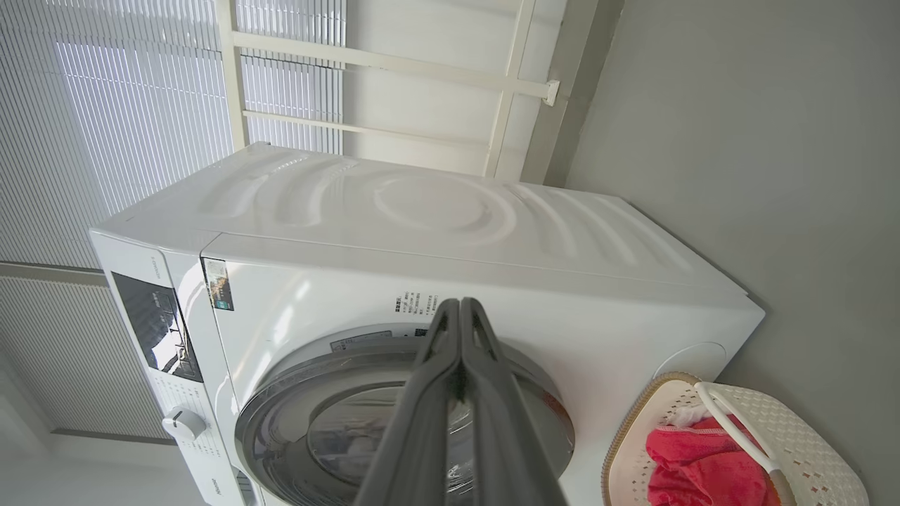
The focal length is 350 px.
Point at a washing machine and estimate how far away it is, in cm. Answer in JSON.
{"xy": [285, 264], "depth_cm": 36.5}
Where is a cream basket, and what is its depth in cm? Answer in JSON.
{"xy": [813, 478], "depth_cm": 29.0}
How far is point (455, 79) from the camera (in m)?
1.010
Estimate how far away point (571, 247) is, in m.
0.491
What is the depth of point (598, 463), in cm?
55.7
